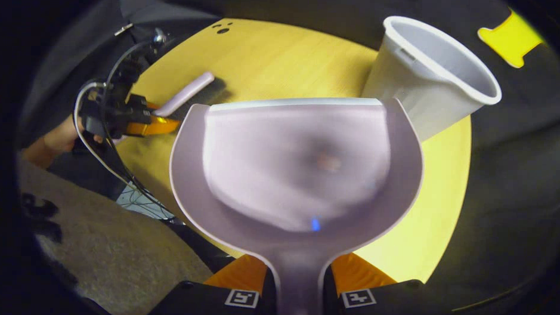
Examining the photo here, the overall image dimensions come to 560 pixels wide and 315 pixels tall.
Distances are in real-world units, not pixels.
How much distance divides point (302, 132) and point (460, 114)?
0.259 meters

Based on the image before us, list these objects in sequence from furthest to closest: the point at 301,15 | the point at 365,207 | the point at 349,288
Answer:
1. the point at 301,15
2. the point at 365,207
3. the point at 349,288

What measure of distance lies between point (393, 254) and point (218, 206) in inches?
12.72

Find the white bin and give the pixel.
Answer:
(430, 84)

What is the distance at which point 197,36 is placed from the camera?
58.0 centimetres

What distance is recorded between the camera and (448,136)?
0.350 metres

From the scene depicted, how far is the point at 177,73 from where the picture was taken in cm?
48.6

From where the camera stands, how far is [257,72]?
446 millimetres

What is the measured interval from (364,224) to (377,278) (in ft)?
0.189

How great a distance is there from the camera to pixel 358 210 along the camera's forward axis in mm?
144

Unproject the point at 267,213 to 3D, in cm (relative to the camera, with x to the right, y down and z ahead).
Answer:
(-1.1, 5.4, 15.7)

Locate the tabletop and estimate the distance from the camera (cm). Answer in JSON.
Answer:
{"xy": [280, 66], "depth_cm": 45.1}

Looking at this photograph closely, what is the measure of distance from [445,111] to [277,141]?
0.255 meters

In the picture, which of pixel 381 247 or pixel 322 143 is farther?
pixel 381 247

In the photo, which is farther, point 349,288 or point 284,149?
point 284,149

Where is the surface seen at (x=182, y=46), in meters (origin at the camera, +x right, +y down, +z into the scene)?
(-0.394, -0.486, 0.557)

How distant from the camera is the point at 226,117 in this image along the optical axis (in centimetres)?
18.2

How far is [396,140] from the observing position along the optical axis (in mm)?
149

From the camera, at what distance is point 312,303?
0.240 ft
